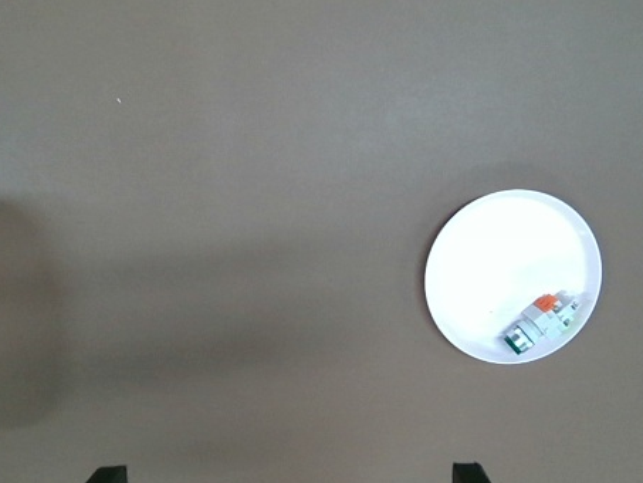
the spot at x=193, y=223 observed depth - 582 mm
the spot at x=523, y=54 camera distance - 557 mm
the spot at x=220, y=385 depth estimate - 603 mm
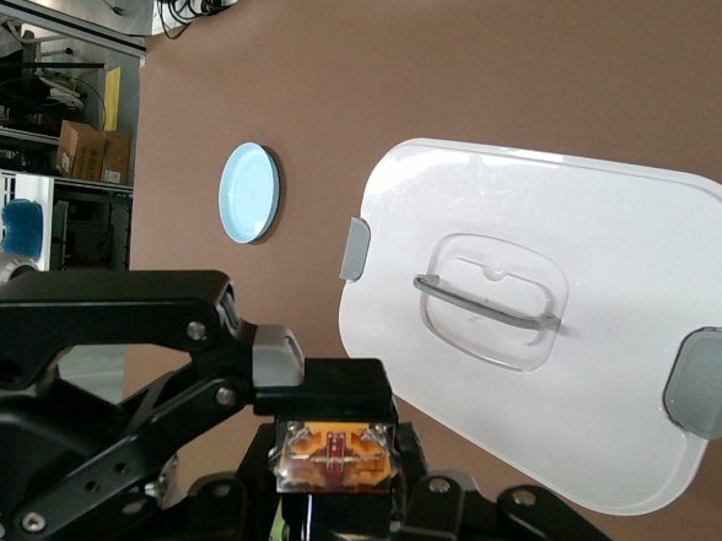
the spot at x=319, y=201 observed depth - 768 mm
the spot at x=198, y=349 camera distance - 140 mm
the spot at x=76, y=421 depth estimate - 141 mm
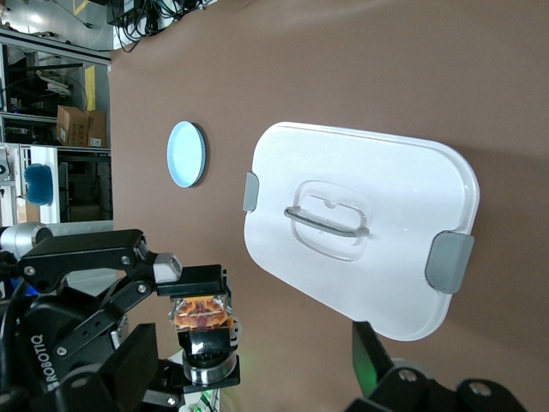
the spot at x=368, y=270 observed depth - 409 mm
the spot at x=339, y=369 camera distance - 640 mm
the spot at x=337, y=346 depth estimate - 639 mm
